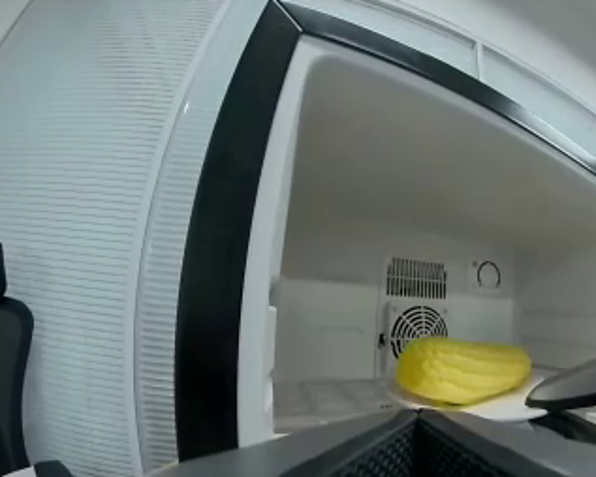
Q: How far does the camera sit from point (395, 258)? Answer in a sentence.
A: That's 31.4 centimetres.
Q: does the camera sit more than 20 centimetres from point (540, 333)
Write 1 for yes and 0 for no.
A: 1
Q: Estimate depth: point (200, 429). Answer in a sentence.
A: I'd say 8.8 centimetres.
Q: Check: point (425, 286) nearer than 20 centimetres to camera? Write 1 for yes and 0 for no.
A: 0
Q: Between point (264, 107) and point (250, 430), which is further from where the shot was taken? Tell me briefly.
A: Point (264, 107), by depth.
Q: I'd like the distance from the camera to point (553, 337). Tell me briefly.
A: Somewhere near 23.9 centimetres.
